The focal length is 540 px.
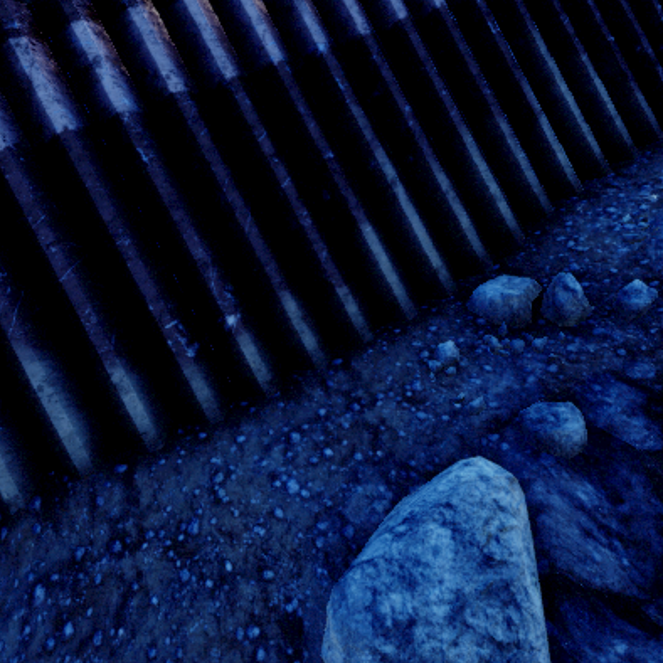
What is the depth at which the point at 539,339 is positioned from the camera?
4295 mm

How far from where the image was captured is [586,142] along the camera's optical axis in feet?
19.2

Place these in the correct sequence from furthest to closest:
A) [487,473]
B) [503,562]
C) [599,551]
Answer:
1. [599,551]
2. [487,473]
3. [503,562]

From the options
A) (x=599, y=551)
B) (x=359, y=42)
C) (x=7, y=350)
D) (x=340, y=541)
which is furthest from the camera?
(x=359, y=42)

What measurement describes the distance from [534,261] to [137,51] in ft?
13.7

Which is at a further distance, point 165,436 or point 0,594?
point 165,436

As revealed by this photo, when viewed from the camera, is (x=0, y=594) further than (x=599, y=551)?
Yes

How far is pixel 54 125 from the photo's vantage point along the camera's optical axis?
175 inches

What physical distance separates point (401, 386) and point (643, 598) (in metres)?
2.09

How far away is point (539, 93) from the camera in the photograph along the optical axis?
590 centimetres

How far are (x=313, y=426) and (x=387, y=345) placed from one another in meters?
1.04

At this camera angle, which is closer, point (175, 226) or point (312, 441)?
point (312, 441)

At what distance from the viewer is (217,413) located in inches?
181

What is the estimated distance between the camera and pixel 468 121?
563 centimetres

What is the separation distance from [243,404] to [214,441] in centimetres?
42

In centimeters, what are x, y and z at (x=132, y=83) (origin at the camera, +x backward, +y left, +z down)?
(-476, 178, -224)

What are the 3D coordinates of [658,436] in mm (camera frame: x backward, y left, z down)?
(-3378, -2085, 659)

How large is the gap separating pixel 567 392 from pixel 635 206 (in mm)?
2498

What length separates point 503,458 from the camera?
3.61 meters

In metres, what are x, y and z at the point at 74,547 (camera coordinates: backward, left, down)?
(-3.95, 1.76, 1.47)

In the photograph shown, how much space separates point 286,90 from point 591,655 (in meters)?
4.81

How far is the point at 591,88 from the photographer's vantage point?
5975 millimetres

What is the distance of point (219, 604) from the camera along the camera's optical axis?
343 cm
